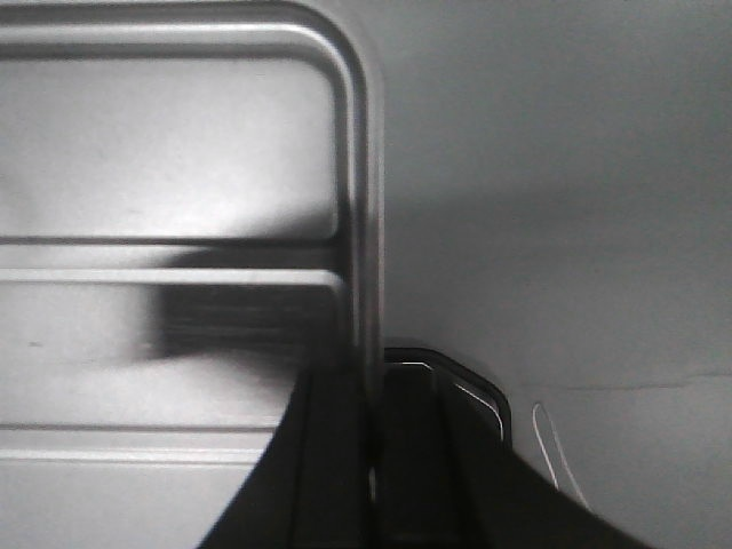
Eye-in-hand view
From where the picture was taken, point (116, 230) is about 12.3 cm away.
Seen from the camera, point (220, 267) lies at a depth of 12.2 cm.
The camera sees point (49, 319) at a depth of 12.7 cm.
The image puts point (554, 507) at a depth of 6.9 cm.
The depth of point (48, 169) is 12.0 cm.
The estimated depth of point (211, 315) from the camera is 12.5 cm.
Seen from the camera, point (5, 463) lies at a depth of 13.9 cm.
